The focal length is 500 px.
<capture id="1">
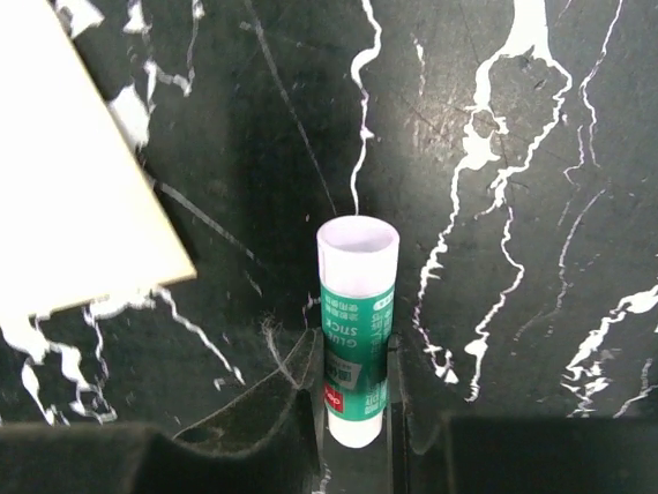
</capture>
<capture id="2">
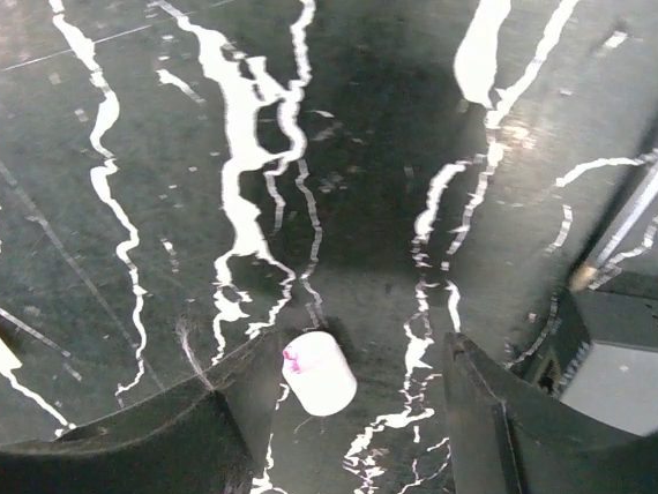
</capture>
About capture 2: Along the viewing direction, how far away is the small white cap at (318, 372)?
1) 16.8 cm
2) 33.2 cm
1

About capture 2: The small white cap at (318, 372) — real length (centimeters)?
3.0 cm

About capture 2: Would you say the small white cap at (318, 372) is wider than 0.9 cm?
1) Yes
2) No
1

